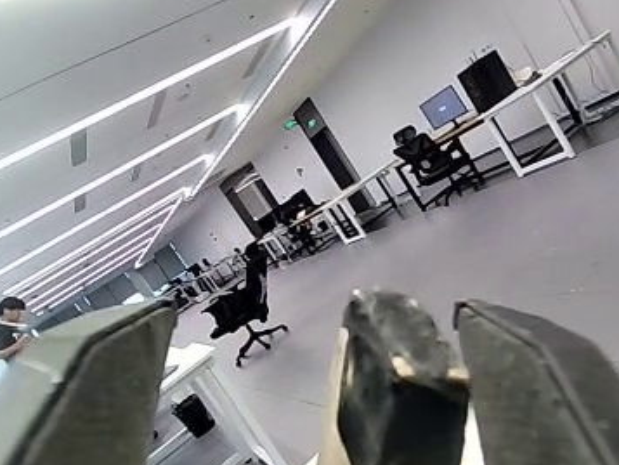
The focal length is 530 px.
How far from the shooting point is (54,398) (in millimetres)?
73

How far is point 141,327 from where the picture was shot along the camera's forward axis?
0.09 metres

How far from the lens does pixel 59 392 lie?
73mm

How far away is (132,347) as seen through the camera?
84mm

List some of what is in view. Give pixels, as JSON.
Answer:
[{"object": "black cap", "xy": [399, 396]}]
